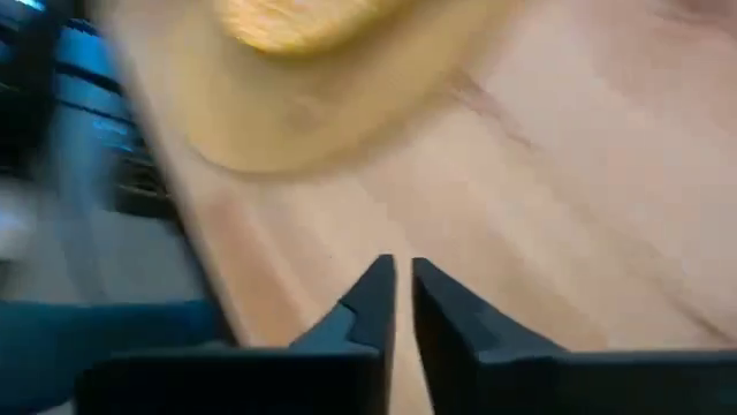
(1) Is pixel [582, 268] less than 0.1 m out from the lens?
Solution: no
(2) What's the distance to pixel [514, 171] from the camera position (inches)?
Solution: 8.1 in
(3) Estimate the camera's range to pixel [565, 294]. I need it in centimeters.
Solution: 18.4 cm
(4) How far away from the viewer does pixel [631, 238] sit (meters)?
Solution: 0.175 m
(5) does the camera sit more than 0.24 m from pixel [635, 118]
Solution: no
